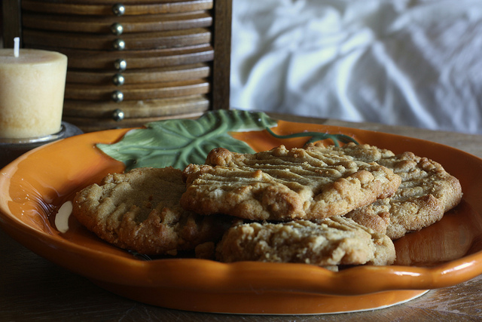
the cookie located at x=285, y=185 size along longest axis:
7.3 centimetres.
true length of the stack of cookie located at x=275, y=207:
13.4 centimetres.
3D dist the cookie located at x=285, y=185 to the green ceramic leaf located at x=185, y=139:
11.4 centimetres.
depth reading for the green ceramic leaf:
36.5 centimetres.
